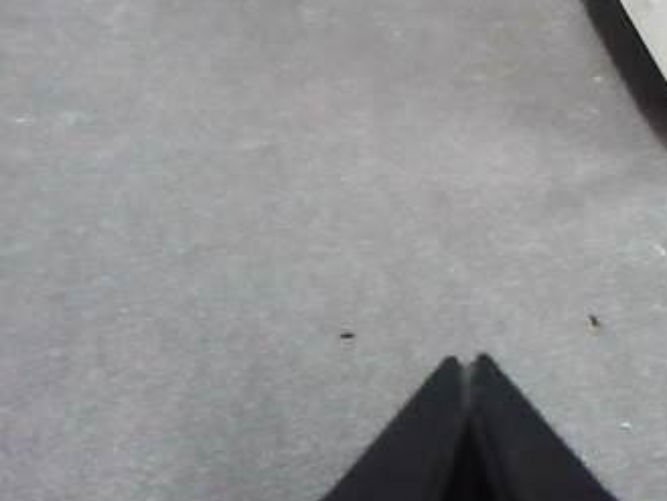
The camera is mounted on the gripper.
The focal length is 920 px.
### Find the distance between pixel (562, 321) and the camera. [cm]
27.3 centimetres

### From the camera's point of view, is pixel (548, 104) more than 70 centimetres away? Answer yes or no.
no

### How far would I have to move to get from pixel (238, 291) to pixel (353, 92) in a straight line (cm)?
11.3 centimetres

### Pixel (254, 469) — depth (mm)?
245 millimetres

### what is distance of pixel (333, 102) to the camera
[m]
0.363 metres

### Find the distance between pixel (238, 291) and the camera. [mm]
292 millimetres

